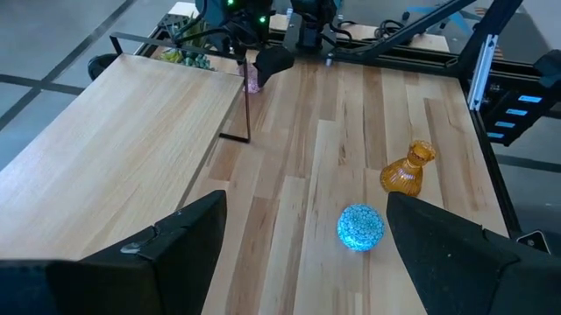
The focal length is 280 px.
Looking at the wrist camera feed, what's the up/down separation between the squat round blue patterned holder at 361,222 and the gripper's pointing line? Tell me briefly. 16.5 centimetres down in the wrist view.
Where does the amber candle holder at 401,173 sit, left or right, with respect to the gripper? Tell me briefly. Right, judging by the image.
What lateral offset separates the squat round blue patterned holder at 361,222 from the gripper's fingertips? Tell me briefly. 10.1 centimetres to the right.
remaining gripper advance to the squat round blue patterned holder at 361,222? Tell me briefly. That'd be 25.0 centimetres.
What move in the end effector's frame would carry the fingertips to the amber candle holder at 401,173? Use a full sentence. Go 18.4 centimetres to the right, 12.4 centimetres down and 33.3 centimetres forward.
